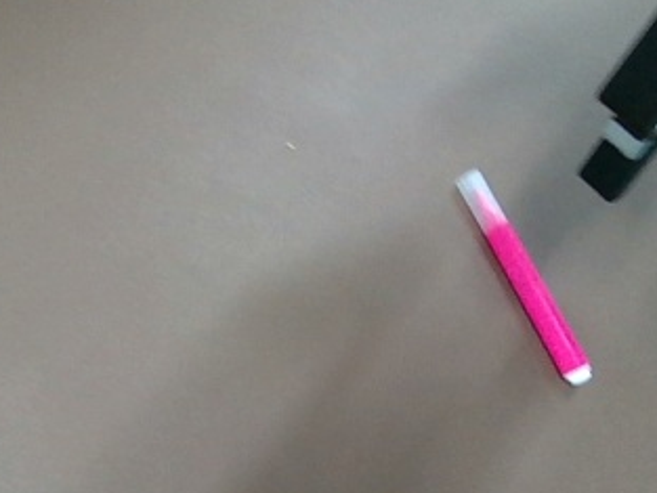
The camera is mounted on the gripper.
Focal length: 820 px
Guess how far the magenta pen seen at (530,282) is from the lens. [cm] Reply in plain English. The magenta pen seen at (530,282) sits about 45.6cm away.
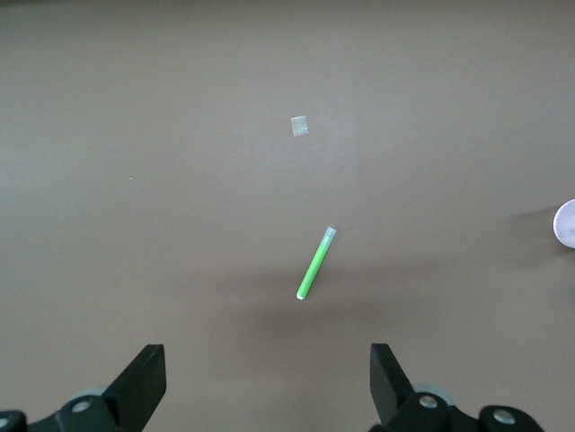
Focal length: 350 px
Guess how far the green pen seen at (315,262) is from the lens. [cm] Reply in plain English. The green pen seen at (315,262) sits about 57.7cm away.
